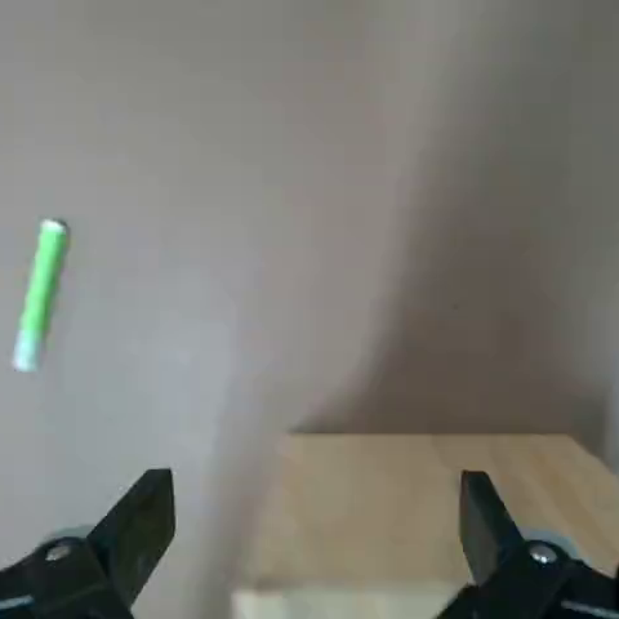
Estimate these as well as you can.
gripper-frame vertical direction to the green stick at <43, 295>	up
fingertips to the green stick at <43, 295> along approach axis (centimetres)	25.8
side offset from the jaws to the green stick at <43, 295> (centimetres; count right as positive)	-24.7
